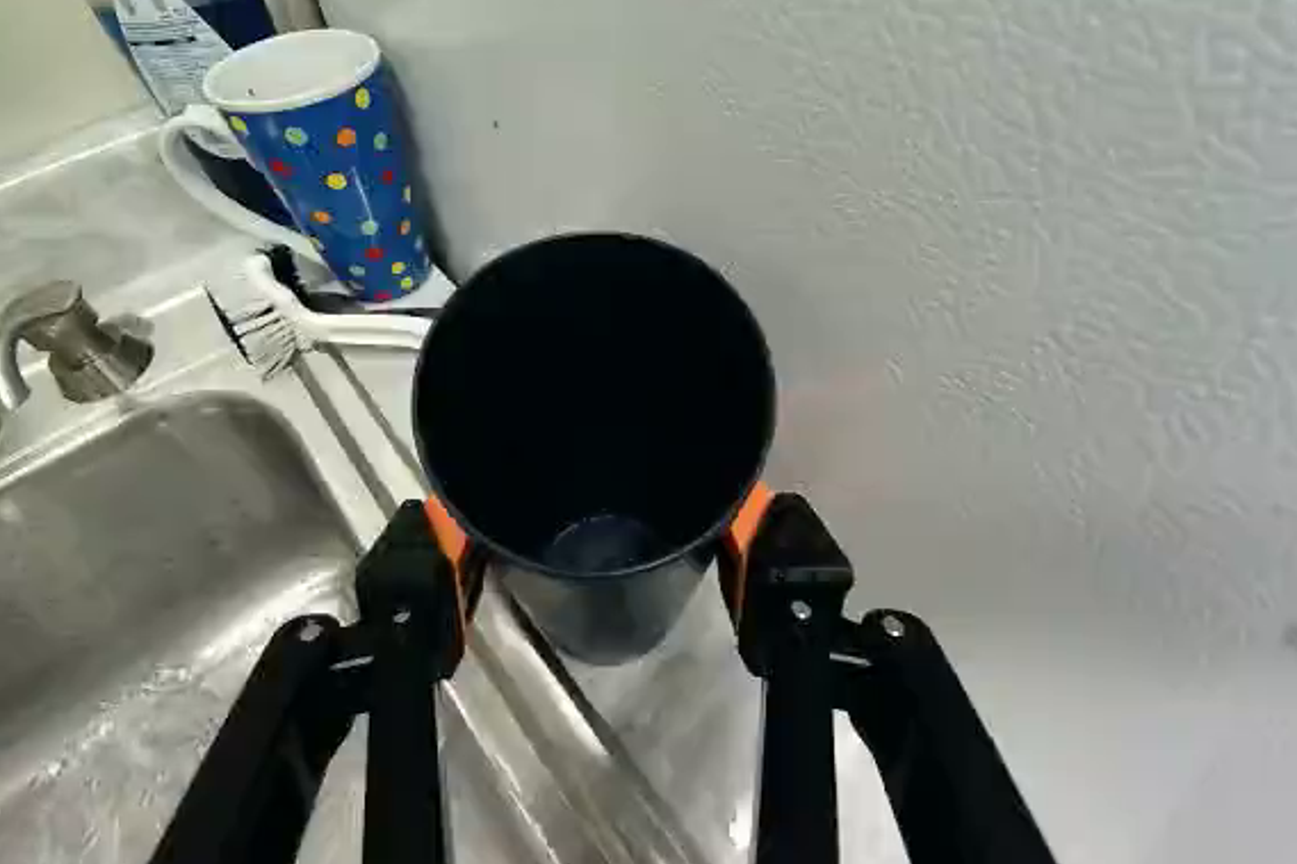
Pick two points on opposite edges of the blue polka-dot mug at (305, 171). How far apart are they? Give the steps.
Real span ≈ 12.7 cm
Endpoints: (190, 191), (408, 154)
Span in the image = √((408 - 190)² + (191 - 154)²) = 221 px
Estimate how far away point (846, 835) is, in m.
0.21
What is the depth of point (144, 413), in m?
0.33
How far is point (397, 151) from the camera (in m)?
0.32
